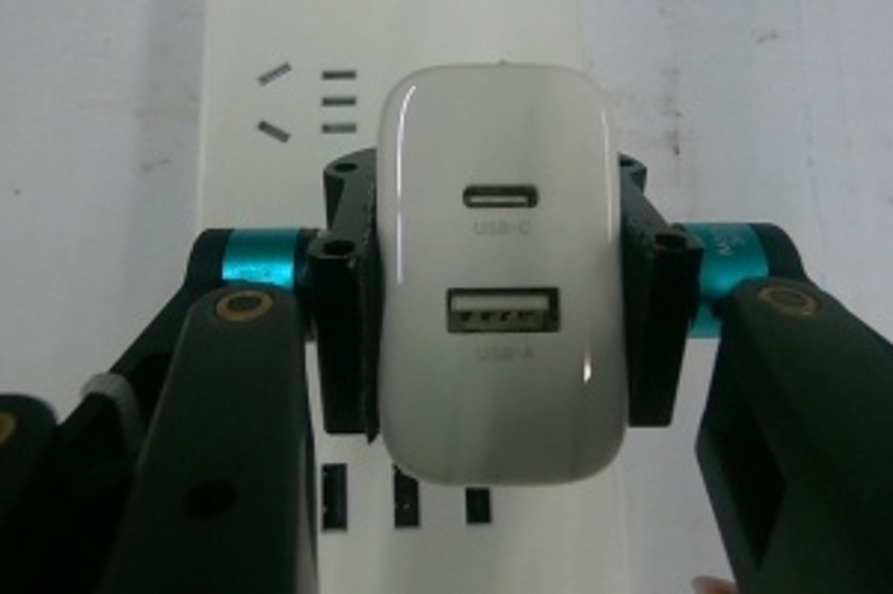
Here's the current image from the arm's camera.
Figure out the length of the white charger. (in millimeters) Number only.
Answer: 60
Edge to edge, how wide is the white charger (millimeters)? Number only.
Answer: 33
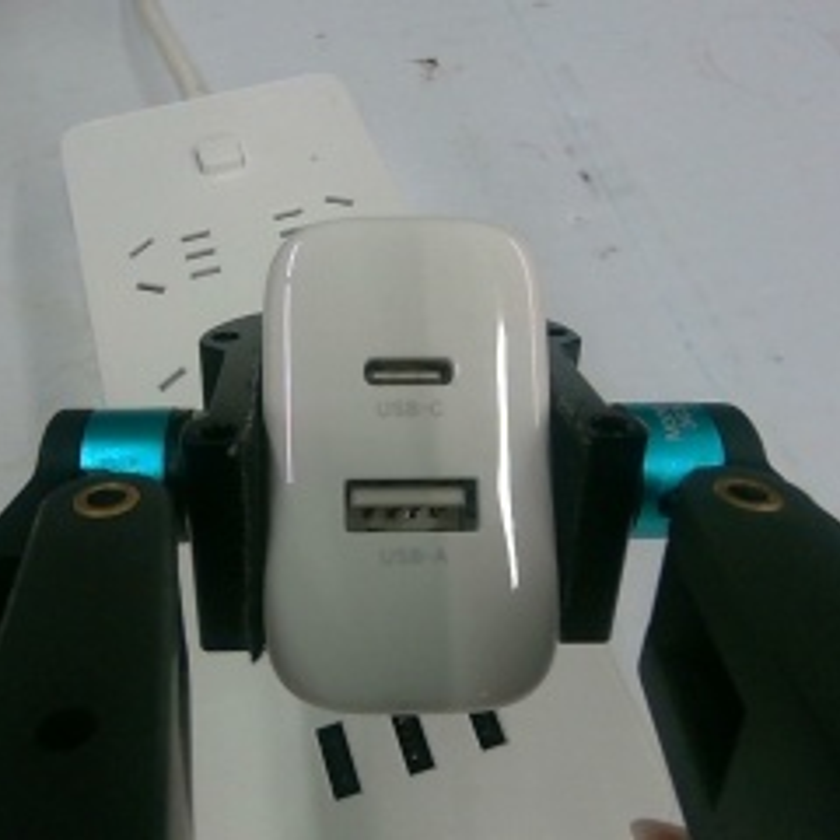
Figure out the length of the white USB charger. (in millimeters) Number only.
Answer: 62
Edge to edge, how wide is the white USB charger (millimeters)? Number only.
Answer: 34
